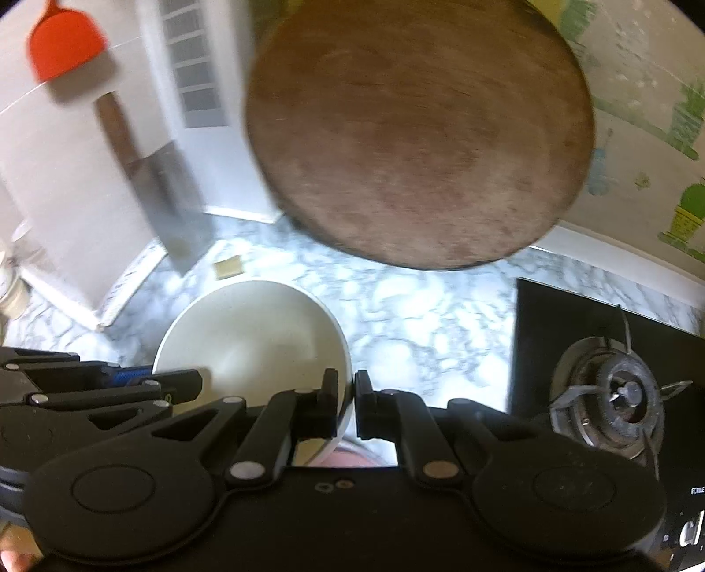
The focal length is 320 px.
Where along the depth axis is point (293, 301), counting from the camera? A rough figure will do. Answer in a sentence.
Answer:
It's roughly 17 cm from the lens.
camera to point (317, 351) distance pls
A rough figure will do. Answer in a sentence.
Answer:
The camera is 17 cm from point (317, 351).
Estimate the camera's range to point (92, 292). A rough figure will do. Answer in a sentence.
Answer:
Its depth is about 34 cm.
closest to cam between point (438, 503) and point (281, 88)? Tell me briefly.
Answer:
point (438, 503)
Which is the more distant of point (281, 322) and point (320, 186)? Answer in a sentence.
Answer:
Point (320, 186) is further away.
